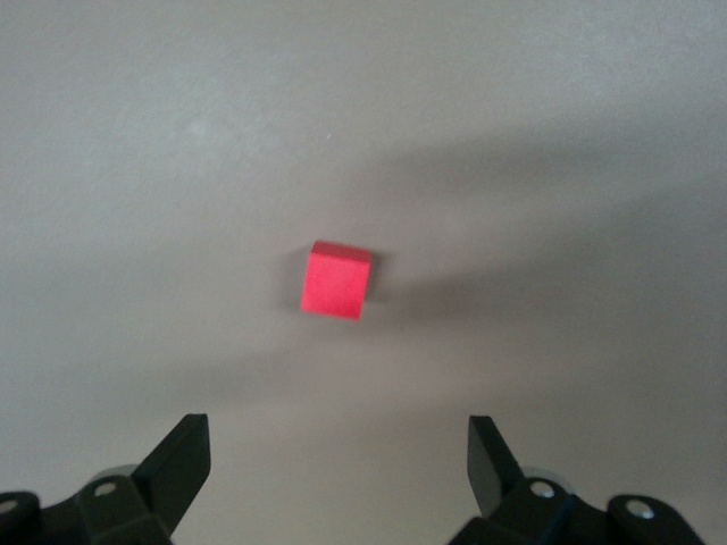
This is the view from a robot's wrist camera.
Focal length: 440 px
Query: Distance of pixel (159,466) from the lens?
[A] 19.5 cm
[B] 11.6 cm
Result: [B]
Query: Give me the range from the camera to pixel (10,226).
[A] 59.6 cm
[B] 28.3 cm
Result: [B]
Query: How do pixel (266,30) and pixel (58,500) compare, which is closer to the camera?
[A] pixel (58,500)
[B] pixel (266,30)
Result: [B]
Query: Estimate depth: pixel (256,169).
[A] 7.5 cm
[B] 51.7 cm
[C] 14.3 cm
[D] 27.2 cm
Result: [D]
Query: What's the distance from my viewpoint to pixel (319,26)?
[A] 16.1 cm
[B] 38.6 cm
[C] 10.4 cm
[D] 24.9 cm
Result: [D]
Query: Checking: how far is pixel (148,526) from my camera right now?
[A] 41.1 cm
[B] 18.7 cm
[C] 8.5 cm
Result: [C]
